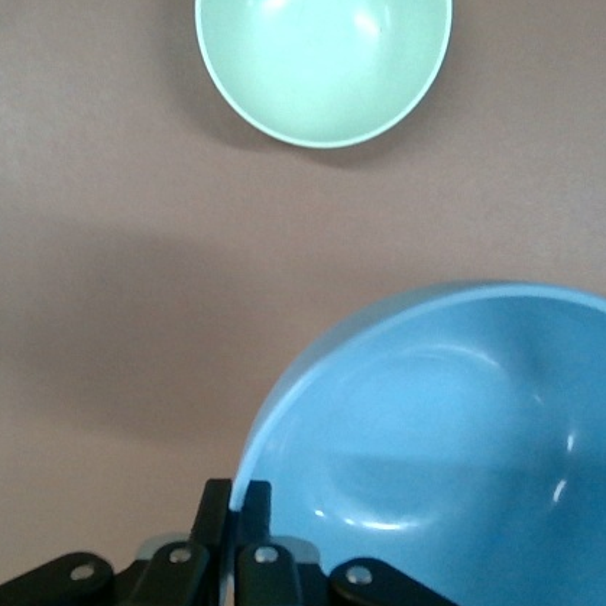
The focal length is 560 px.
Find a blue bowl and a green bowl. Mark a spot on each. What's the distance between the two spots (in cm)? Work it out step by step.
Blue bowl: at (504, 441), depth: about 19.2 cm
Green bowl: at (323, 55), depth: about 33.7 cm
Offset across the image: about 20.8 cm
Depth offset = 33.7 - 19.2 = 14.5 cm
Straight-line distance = sqrt(offset across the image^2 + depth offset^2) = sqrt(20.8^2 + 14.5^2) = 25.4 cm
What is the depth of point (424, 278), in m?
0.375
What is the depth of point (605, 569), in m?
0.171
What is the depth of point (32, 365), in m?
0.379
